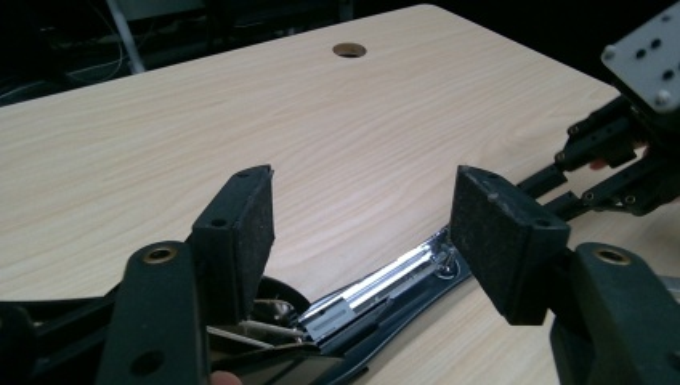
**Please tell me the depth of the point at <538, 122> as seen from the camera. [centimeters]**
I'd estimate 40.6 cm.

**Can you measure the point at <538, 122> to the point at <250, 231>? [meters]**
About 0.419 m.

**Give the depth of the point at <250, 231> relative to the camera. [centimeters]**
About 8.6 cm from the camera.

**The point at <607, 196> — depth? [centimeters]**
24.2 cm from the camera.

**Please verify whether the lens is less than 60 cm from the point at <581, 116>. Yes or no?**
Yes.

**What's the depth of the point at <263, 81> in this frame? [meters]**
It's roughly 0.438 m from the lens.

